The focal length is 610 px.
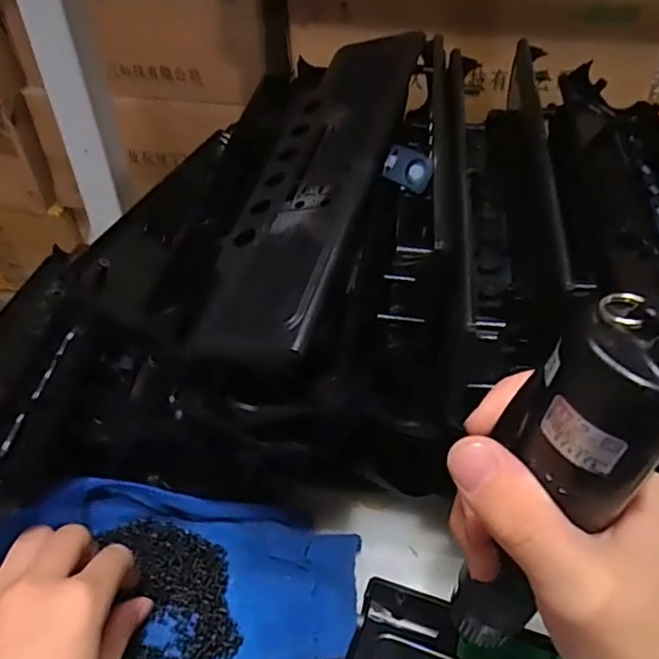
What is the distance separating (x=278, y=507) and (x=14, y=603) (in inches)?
6.15

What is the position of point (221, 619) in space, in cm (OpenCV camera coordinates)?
(-6.1, 16.2, 33.9)

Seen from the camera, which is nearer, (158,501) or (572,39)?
(158,501)

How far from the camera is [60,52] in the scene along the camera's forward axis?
0.499m

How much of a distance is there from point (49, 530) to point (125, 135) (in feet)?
3.559

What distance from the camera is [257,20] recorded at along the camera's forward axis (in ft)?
3.525

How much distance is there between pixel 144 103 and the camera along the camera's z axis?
3.994ft

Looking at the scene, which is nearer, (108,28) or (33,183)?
(108,28)

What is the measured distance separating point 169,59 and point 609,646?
1246mm

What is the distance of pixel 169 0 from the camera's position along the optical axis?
1.110 meters

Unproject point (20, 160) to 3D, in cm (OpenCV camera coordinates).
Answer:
(-67.9, -37.1, 133.4)

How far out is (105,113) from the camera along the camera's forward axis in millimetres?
559

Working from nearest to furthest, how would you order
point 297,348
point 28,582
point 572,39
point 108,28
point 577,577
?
point 577,577
point 297,348
point 28,582
point 572,39
point 108,28

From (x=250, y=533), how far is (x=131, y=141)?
107.2 cm

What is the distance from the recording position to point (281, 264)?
0.273 meters

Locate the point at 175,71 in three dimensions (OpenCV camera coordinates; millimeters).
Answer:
(-305, -512, 1201)

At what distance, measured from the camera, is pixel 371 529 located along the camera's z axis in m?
0.382

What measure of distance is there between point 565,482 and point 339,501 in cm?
24.0

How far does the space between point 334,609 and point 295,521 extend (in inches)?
2.26

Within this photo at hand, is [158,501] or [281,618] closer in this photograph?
[281,618]

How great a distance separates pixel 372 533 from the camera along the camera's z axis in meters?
0.379

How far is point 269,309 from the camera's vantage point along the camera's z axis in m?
0.259

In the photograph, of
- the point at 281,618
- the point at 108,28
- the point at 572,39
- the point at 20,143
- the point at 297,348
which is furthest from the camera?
the point at 20,143
